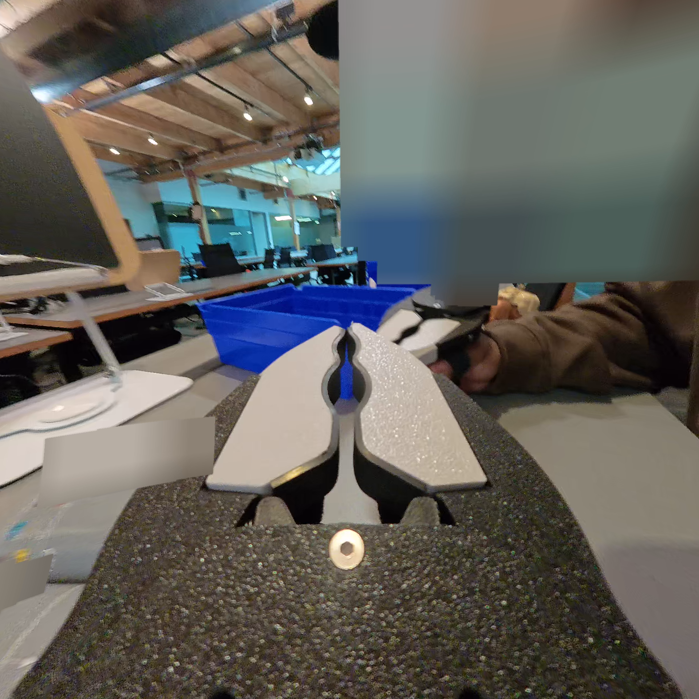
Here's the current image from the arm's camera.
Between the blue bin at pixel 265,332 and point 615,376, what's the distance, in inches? 16.6 in
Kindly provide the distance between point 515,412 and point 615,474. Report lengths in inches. 3.8 in
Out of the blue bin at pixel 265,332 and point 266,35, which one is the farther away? Point 266,35
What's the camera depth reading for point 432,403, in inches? 3.3 in
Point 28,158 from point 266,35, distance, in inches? 158.6 in
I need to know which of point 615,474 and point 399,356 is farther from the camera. Point 615,474
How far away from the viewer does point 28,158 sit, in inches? 14.2 in
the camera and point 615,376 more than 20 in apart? No
